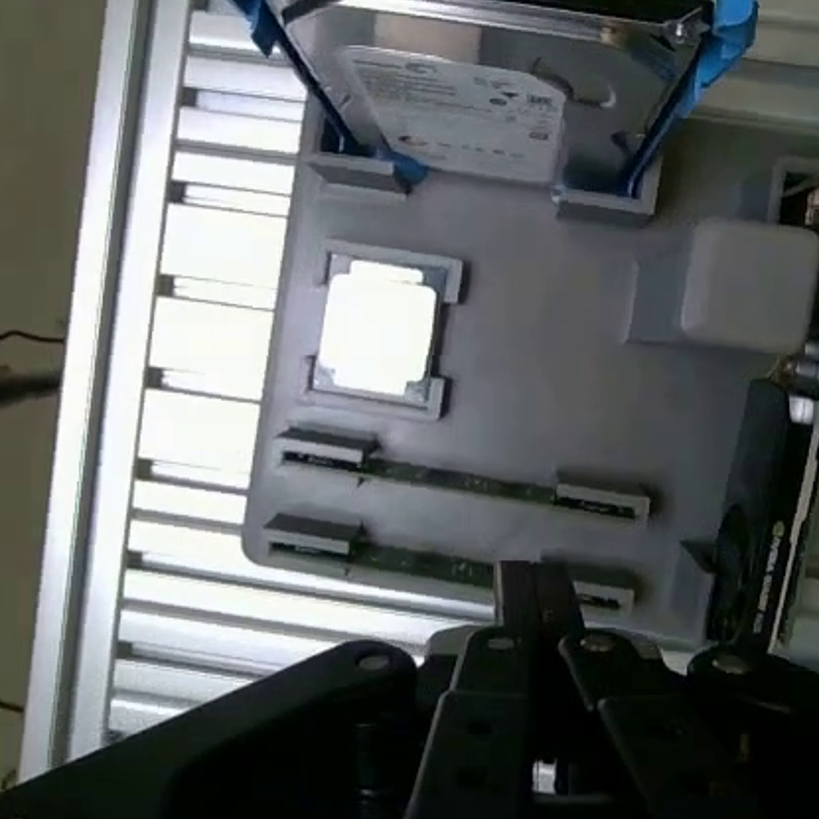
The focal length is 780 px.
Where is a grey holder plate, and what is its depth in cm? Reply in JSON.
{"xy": [549, 393], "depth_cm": 31.2}
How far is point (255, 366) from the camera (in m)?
0.33
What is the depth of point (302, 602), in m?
0.33
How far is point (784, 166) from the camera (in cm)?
27.0
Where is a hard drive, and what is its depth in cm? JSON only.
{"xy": [484, 54], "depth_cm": 18.2}
